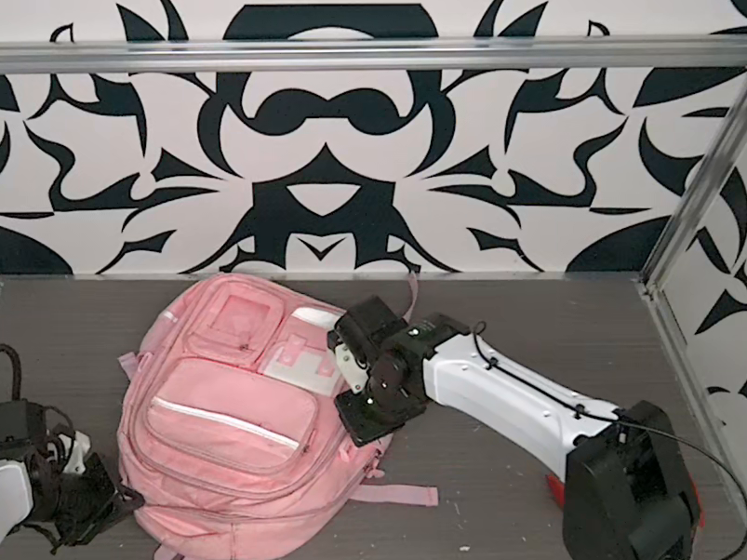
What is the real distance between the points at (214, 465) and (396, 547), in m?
0.26
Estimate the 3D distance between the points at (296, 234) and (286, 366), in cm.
31.9
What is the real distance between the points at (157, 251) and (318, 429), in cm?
49.8
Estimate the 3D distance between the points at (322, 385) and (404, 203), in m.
0.39
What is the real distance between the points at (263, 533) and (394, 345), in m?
0.33
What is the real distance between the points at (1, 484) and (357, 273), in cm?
80.8
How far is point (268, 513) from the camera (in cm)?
87.4
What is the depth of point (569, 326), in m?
1.22
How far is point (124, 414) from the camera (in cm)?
97.1
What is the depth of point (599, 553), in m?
0.55
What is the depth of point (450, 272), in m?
1.29
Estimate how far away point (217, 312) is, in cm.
108.7
